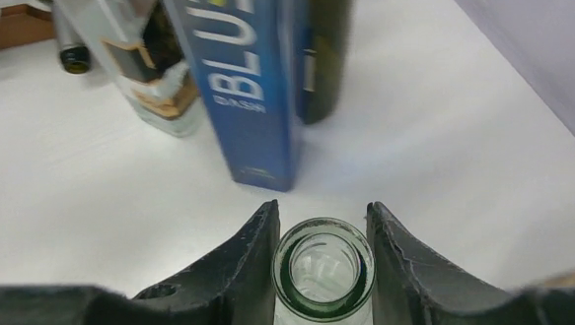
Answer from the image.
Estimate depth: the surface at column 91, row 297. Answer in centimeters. ~3.7 cm
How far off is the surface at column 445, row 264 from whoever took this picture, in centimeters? ~8.8 cm
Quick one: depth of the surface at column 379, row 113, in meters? ~0.439 m
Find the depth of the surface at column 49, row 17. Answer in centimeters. ~46.3 cm
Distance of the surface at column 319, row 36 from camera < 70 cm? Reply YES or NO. YES
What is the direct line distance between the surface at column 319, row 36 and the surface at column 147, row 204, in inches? ~8.7 in
